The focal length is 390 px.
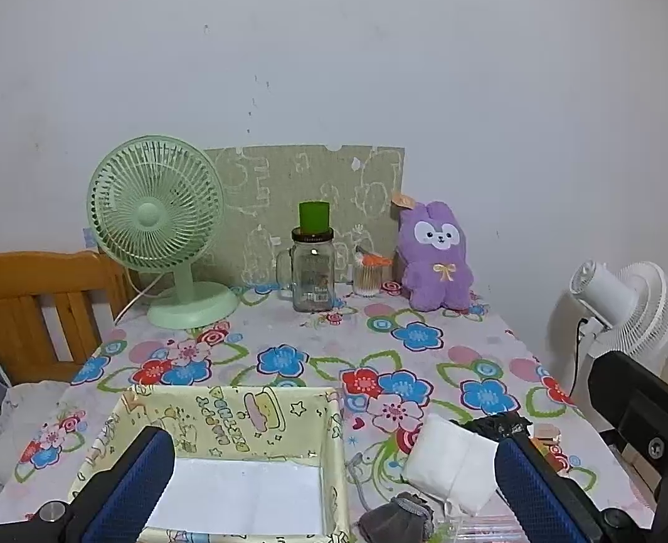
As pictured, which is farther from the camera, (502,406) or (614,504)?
(502,406)

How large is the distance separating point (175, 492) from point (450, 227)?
0.645 m

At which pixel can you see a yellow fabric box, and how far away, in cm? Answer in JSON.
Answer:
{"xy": [235, 484], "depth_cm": 31.5}

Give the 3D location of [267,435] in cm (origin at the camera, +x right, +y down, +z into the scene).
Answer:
(-6.2, 15.0, 33.0)

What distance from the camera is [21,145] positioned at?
63.3 cm

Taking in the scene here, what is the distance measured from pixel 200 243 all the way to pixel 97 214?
0.576 ft

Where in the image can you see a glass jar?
(313, 274)

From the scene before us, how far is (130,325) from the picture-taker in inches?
25.05

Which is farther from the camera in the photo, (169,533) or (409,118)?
(409,118)

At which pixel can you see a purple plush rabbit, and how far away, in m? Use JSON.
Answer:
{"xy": [436, 258], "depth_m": 0.694}

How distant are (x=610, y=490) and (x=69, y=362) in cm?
111.5

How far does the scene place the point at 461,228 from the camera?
0.760 metres

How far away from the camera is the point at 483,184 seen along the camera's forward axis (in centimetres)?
78.3

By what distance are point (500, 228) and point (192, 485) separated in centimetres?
78.5

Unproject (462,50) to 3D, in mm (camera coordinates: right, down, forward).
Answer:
(261, -465, 675)

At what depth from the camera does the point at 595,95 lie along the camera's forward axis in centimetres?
71.2

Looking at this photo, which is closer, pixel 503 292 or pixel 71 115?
pixel 71 115

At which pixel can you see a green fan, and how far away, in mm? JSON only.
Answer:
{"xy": [160, 226], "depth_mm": 521}

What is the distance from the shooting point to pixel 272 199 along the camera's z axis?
760mm

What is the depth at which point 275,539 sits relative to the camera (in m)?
0.182

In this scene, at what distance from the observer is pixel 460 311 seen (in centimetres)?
69.8
